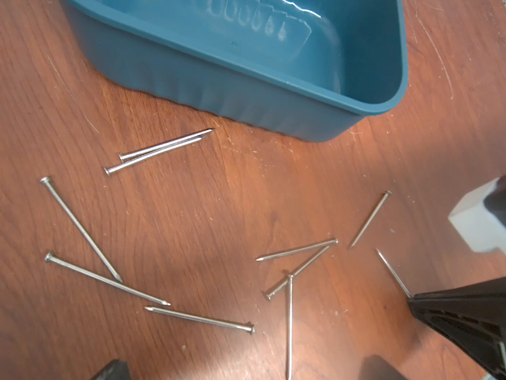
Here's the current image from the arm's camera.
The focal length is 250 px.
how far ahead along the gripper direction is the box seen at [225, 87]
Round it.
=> 12 cm
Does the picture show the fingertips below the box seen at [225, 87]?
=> yes
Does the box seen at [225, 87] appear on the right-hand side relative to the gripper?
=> no
